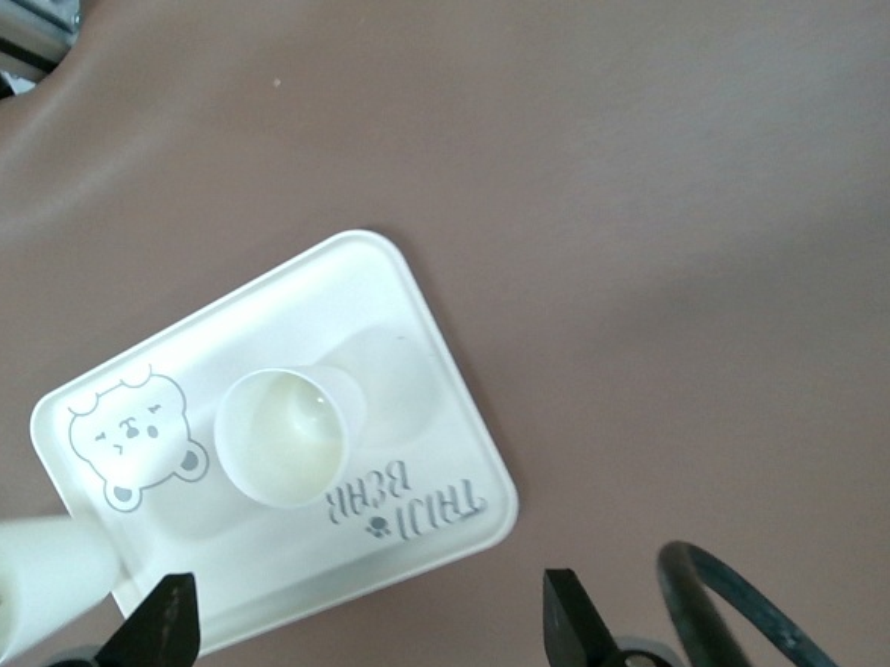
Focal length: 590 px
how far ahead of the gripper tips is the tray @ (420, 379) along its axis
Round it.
Roughly 9in
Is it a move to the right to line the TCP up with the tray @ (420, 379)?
Yes
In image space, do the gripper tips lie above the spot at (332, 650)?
Yes
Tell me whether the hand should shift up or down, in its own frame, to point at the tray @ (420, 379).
Up
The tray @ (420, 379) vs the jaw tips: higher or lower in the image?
Higher
